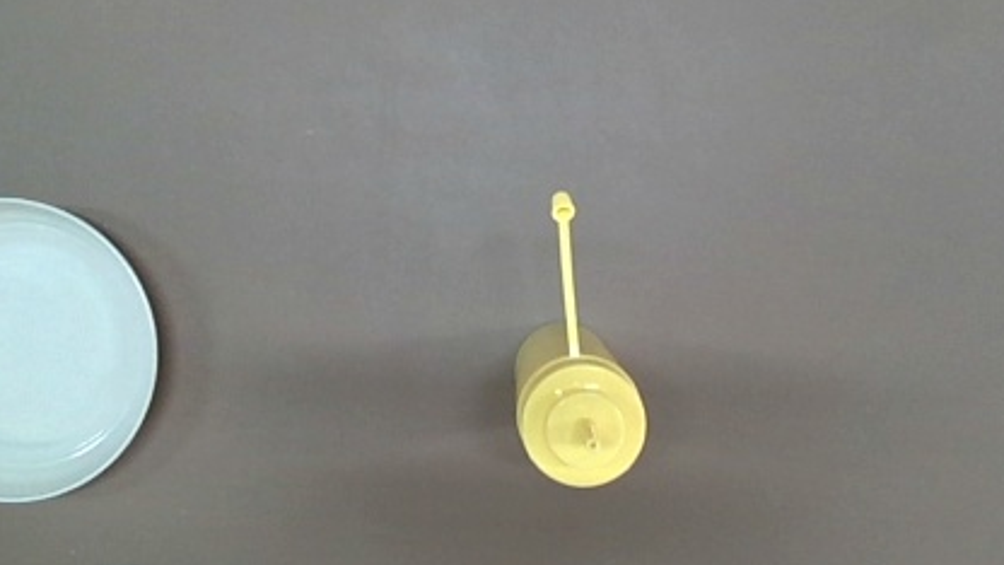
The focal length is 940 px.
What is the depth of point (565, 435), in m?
0.45
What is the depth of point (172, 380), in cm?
62.2
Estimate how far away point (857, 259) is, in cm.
61.2
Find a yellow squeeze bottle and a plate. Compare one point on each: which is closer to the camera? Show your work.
Yellow squeeze bottle: at (580, 402), depth ≈ 44.8 cm
Plate: at (6, 339), depth ≈ 61.8 cm
Compare the depths: 44.8 < 61.8
Closer to the camera: yellow squeeze bottle
